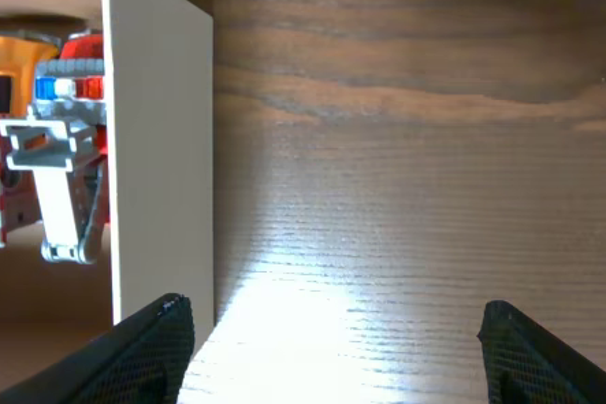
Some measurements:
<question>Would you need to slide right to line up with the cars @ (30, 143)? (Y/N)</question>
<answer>N</answer>
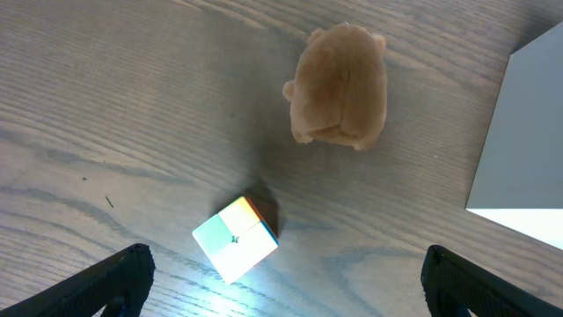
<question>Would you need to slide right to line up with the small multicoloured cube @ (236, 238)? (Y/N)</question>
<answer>N</answer>
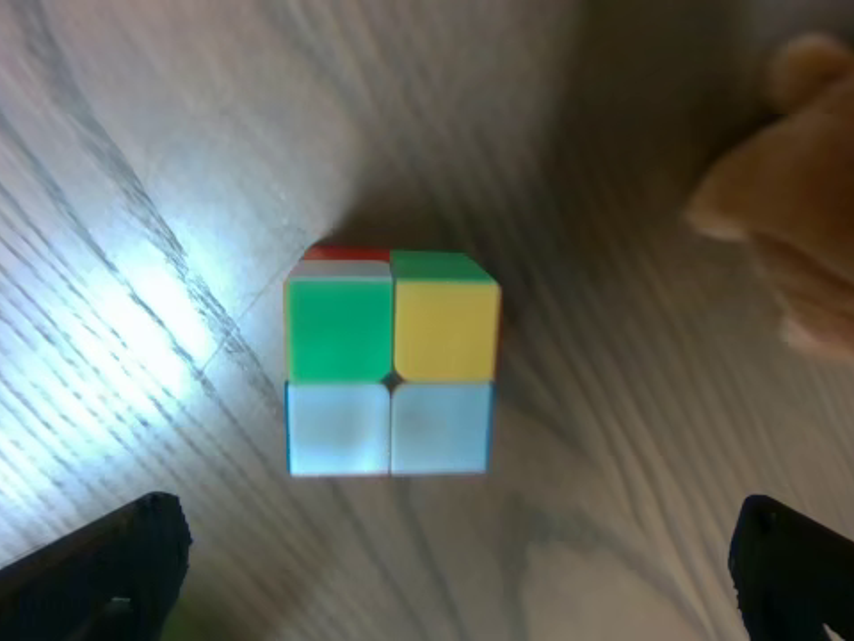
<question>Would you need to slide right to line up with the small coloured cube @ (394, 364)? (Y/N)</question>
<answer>N</answer>
